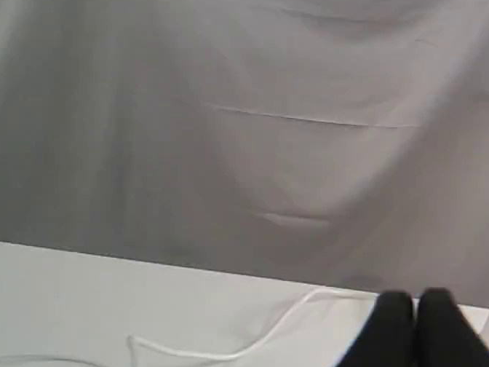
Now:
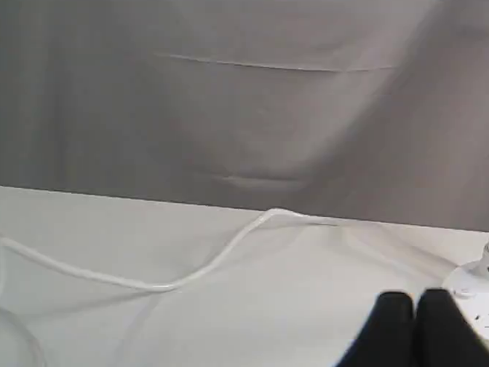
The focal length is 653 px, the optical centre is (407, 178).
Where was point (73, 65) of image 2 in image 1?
[136, 113]
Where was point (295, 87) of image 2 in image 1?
[330, 139]
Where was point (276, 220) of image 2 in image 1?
[316, 296]
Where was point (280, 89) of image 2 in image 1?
[316, 139]
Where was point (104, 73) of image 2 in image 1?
[163, 120]
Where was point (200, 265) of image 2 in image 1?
[257, 337]
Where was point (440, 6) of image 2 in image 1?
[461, 73]
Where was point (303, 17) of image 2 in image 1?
[339, 78]
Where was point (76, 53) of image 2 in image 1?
[139, 102]
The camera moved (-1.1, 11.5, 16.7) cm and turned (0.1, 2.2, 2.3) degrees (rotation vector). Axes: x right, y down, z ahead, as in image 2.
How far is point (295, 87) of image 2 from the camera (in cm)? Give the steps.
Same point in image 1: (330, 139)
Lens distortion: small
With the camera's turn undone = (330, 139) rotated by (-0.1, -2.2, -2.3) degrees = (303, 144)
Parallax in y = 144 - 87 = 57 px
Pixels from centre = 144 - 178 = -34 px
Depth = (focal length * move down - pixels from centre * move ahead) / parallax = (653 * 11.5 - (-34) * 16.7) / 57 = (7509.5 - (-567.8)) / 57 = 8077.3 / 57 = 141.7 cm
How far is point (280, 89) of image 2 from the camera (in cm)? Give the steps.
Same point in image 1: (316, 139)
Lens distortion: small
With the camera's turn undone = (316, 139) rotated by (-0.1, -2.2, -2.3) degrees = (289, 144)
Parallax in y = 144 - 89 = 55 px
Pixels from centre = 144 - 178 = -34 px
Depth = (focal length * move down - pixels from centre * move ahead) / parallax = (653 * 11.5 - (-34) * 16.7) / 55 = (7509.5 - (-567.8)) / 55 = 8077.3 / 55 = 146.9 cm
